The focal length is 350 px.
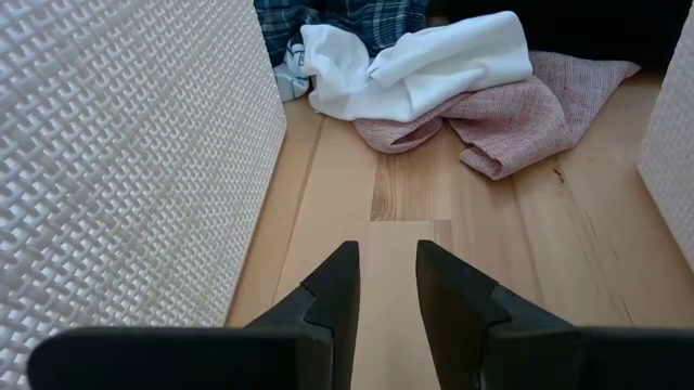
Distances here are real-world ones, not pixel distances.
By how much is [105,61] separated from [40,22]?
1.9 cm

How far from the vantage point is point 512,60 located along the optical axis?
0.671ft

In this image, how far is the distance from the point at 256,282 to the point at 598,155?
19.9 centimetres

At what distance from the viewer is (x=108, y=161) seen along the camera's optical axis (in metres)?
0.110

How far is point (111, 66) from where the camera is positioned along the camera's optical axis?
109mm

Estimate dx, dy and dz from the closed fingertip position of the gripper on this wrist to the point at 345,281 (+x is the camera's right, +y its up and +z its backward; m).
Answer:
(-0.012, 0.000, 0.033)

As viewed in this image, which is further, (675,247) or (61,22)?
(675,247)

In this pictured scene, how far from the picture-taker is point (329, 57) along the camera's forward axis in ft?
0.758

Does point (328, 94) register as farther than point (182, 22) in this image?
Yes

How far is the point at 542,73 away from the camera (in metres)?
0.232

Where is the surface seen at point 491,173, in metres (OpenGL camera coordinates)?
(0.080, 0.013, -0.198)

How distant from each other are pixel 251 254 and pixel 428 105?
0.135m

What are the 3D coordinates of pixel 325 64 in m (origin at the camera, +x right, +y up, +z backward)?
(-0.016, 0.086, -0.229)

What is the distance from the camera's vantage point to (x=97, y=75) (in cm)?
10.5

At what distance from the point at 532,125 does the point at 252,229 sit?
0.174 m

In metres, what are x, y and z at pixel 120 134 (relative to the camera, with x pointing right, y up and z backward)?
(-0.075, 0.020, -0.114)

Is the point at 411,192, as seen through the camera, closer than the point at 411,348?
No

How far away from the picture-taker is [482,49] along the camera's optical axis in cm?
20.6

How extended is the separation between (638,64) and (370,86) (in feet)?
0.560

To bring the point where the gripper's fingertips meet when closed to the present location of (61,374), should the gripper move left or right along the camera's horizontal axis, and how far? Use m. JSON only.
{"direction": "left", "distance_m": 0.040}

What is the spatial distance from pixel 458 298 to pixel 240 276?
0.144 meters

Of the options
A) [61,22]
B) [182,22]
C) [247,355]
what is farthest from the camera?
[182,22]

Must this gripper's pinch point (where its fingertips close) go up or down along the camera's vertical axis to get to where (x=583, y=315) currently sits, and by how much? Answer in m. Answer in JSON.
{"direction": "down", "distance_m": 0.030}

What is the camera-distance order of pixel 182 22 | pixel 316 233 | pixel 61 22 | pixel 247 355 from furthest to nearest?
pixel 316 233
pixel 182 22
pixel 61 22
pixel 247 355

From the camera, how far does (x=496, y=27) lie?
20.1cm

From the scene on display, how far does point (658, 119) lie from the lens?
15.6 cm

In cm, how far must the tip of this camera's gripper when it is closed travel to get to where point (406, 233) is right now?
7.9
